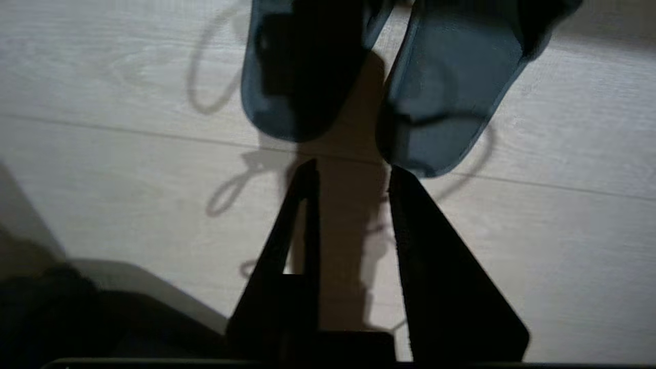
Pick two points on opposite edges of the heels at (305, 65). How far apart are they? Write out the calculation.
True span ~ 8.5 cm
Edges: (244, 56), (358, 73)
Span in pixels = sqrt((358 - 244)**2 + (73 - 56)**2) = 115 px
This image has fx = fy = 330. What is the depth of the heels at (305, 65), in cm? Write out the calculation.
Distance from the camera = focal length * true span / span in pixels = 330 * 8.5 / 115 = 24.4 cm
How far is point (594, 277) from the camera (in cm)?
37.8
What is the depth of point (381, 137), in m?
0.260
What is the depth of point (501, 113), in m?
0.270
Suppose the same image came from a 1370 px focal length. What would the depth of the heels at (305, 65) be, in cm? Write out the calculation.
Distance from the camera = focal length * true span / span in pixels = 1370 * 8.5 / 115 = 101.3 cm
